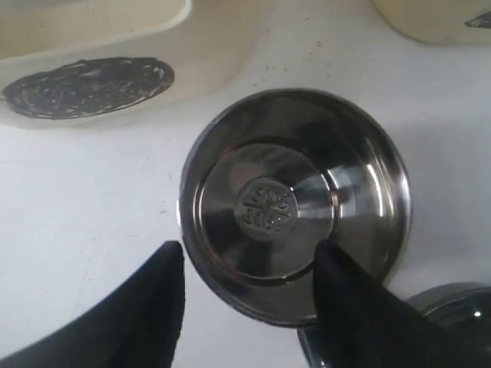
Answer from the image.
What lateral offset separates the steel bowl at pixel x=341, y=187 from the gripper's fingertips? (Unit: m) Answer: 0.042 m to the right
Along the gripper's pointing direction, would the steel bowl at pixel x=341, y=187 lie beyond a 0.1 m advance? Answer yes or no. Answer: no
